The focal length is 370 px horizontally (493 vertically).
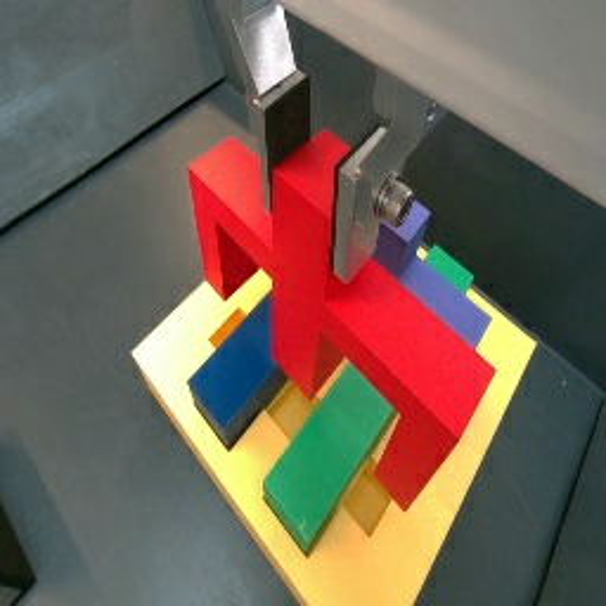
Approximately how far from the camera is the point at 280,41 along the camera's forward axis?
4.82 inches

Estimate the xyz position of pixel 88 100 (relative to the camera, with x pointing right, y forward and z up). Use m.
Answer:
(-0.247, 0.435, 0.181)

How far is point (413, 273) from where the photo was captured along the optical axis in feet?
0.891

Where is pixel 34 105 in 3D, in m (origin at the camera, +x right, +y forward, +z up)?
(-0.292, 0.408, 0.165)

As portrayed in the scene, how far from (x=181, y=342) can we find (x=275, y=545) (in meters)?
0.133

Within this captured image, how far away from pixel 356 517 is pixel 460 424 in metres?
0.155

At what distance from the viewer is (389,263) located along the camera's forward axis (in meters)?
0.264

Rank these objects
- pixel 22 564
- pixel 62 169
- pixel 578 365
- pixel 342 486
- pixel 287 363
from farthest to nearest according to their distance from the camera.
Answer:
pixel 62 169 > pixel 578 365 > pixel 22 564 > pixel 342 486 > pixel 287 363

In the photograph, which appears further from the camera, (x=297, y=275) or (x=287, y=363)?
(x=287, y=363)

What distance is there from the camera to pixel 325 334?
0.515 feet

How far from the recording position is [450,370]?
0.446 ft

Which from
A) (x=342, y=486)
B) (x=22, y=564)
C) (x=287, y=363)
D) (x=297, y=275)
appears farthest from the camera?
(x=22, y=564)

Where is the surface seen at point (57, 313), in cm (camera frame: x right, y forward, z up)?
(-23.2, 35.7, -0.8)

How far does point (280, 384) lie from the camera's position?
0.276 metres

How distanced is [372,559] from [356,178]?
0.194m

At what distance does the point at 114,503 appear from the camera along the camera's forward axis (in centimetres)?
28.6

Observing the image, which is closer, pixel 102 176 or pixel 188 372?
pixel 188 372

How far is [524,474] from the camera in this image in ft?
1.008

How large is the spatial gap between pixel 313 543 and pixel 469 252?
28.1 cm

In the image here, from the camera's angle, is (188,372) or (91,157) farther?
(91,157)

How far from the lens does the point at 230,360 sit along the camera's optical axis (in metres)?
0.252

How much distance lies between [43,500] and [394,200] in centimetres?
31.8

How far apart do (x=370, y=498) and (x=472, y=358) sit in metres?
0.155
